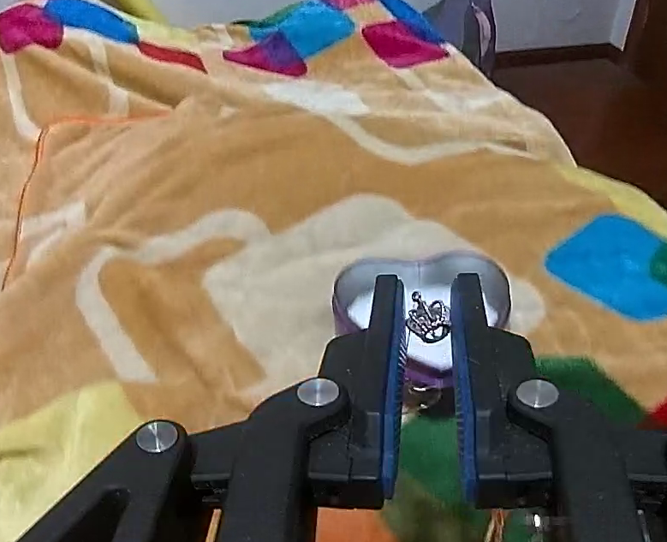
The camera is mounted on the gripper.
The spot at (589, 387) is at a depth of 10.1 inches.
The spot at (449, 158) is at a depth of 16.8 inches.
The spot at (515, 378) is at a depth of 3.2 inches.
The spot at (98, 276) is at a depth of 12.5 inches.
